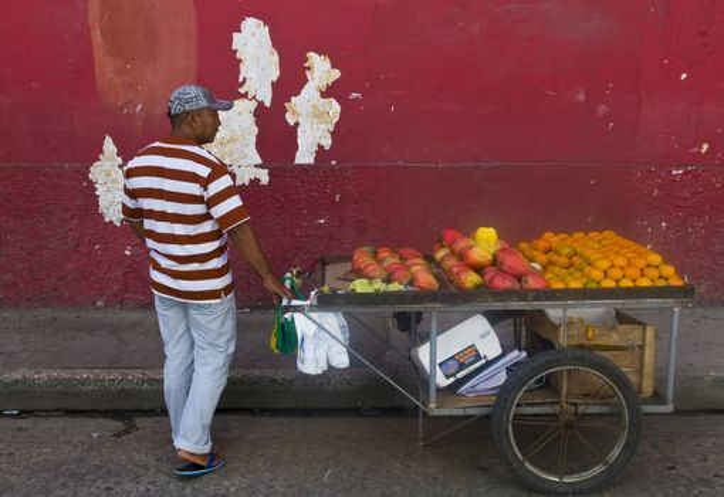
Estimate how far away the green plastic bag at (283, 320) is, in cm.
358.4
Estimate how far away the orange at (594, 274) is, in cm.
357.0
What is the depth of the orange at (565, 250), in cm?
399.8
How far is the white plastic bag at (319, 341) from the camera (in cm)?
357.6
